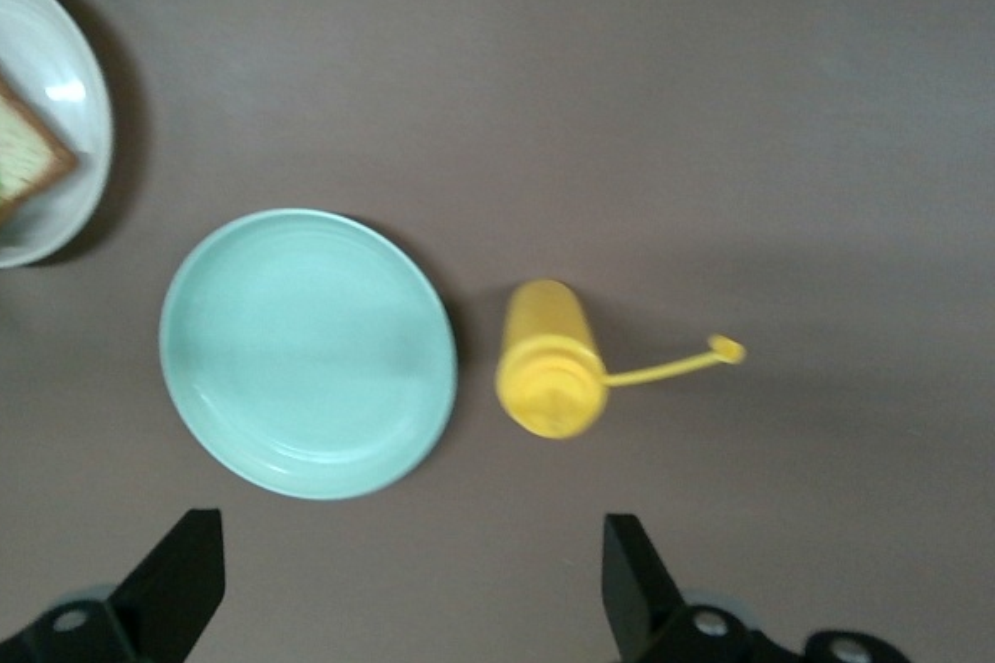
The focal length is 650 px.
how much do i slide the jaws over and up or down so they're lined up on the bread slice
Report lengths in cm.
Left by 26.7 centimeters / up by 11.6 centimeters.
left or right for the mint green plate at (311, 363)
Left.
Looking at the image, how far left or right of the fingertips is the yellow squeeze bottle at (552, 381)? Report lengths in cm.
Right by 5.0 centimeters.
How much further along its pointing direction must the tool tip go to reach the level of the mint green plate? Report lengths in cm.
28.1 centimeters.
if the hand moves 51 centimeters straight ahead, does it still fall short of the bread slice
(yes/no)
No.
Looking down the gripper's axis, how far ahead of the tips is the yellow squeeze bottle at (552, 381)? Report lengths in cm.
11.5 centimeters.
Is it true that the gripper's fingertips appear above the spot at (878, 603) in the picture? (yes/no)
Yes.
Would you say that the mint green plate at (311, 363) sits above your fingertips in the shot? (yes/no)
Yes.
